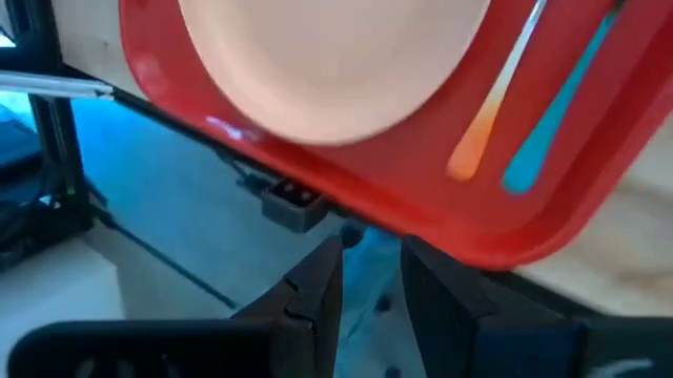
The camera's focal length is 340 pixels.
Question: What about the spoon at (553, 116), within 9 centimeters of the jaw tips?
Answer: nope

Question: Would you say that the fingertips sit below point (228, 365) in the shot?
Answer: nope

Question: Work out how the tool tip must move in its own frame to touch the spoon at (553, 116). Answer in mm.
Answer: right: 125 millimeters, up: 24 millimeters, forward: 126 millimeters

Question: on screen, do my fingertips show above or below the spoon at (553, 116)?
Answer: below

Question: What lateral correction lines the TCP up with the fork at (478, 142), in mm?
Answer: right: 88 millimeters

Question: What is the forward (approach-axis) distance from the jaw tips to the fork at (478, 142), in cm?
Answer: 14.8 centimeters

